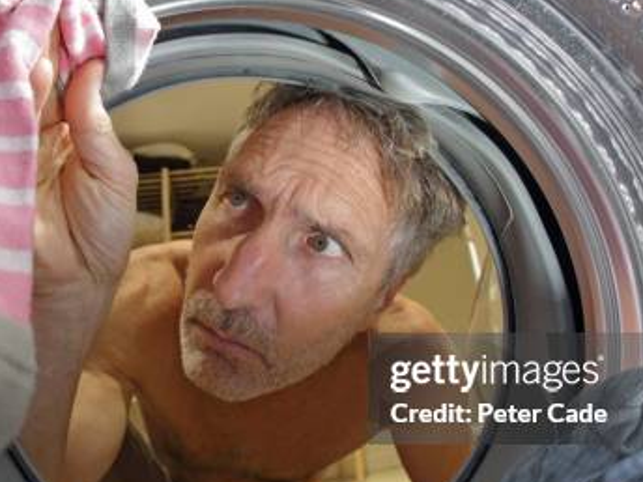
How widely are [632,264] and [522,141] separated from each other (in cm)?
11

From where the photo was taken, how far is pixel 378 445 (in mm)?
937

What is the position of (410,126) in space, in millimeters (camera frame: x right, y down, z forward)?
(60, -78, 951)

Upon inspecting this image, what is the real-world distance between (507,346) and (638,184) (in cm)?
14

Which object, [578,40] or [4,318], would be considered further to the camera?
[578,40]

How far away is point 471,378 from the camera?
958 mm

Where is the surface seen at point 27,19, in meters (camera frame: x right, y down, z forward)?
(-0.16, -0.12, 0.76)

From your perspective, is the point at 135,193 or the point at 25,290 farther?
the point at 135,193

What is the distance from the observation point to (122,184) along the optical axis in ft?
2.82

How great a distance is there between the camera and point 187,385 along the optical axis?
0.93 metres

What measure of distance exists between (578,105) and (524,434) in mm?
225

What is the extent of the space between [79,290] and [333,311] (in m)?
0.18

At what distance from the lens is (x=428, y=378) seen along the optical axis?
960mm

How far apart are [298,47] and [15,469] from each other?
338mm

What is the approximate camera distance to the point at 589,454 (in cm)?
82

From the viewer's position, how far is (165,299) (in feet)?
3.00

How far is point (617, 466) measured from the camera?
31.3 inches

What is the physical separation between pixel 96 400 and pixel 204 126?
20 cm

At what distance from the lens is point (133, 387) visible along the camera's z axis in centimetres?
92

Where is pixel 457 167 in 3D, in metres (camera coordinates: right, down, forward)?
(0.09, -0.05, 0.96)
